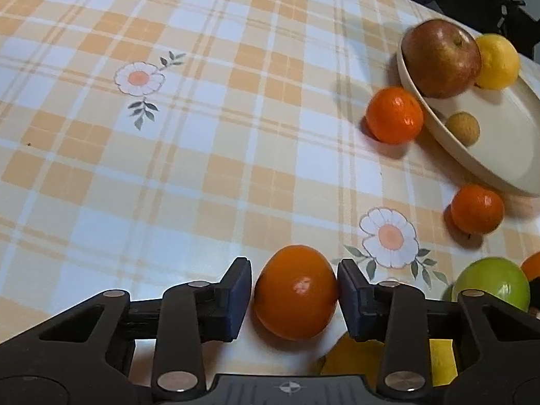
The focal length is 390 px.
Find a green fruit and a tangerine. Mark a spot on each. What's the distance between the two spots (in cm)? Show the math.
Green fruit: pixel (498, 277), depth ~ 17.6 cm
Tangerine: pixel (395, 119), depth ~ 23.8 cm
Gap across the image ~ 9.9 cm
Depth gap = 23.8 - 17.6 = 6.2 cm
Straight-line distance = sqrt(gap across the image**2 + depth gap**2) = sqrt(9.9**2 + 6.2**2) = 11.7 cm
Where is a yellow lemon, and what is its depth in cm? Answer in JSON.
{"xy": [501, 58], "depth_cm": 30.9}
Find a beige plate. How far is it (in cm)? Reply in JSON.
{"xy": [518, 154], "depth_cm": 31.1}
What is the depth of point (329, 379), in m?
0.062
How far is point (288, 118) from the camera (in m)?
0.242
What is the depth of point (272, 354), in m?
0.160
